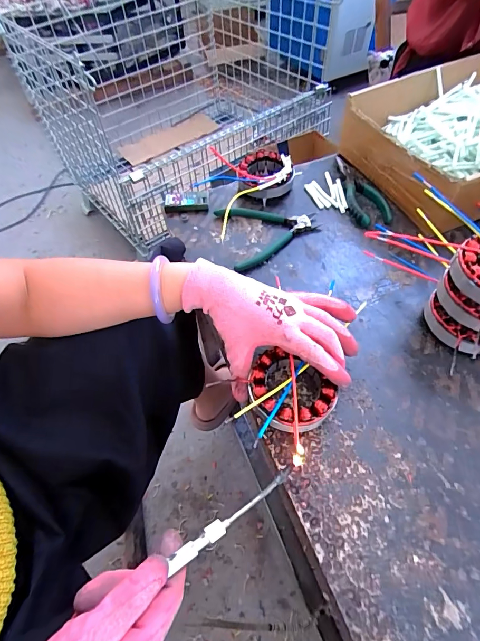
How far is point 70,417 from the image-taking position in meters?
0.394

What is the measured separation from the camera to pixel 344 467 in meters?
0.333

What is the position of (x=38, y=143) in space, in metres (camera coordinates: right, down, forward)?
(-0.996, -0.869, 1.756)

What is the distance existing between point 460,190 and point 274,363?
0.314 meters

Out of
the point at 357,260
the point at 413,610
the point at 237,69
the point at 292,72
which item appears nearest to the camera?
the point at 413,610

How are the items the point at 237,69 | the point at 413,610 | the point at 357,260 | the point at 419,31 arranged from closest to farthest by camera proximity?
the point at 413,610 < the point at 357,260 < the point at 419,31 < the point at 237,69

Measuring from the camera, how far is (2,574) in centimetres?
31.3

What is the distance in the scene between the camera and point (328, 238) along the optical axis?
20.04 inches

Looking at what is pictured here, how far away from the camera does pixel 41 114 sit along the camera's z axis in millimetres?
1236

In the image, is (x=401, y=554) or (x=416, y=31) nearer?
(x=401, y=554)

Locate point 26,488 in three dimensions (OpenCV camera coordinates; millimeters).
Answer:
(-230, 181, 374)

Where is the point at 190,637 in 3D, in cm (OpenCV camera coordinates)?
(-9.7, 61.8, 68.0)

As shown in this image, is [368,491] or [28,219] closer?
[368,491]

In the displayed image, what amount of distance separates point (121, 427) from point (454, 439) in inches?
13.85

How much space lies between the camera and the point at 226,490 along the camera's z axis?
839 millimetres

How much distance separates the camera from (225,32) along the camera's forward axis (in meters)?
1.428

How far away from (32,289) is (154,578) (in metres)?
0.276

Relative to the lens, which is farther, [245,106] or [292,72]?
[245,106]

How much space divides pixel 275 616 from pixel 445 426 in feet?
2.005

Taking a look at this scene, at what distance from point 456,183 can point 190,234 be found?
343 millimetres

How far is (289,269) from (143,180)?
0.661 meters

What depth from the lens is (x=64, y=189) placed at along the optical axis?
1.554 meters

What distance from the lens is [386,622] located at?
0.268m
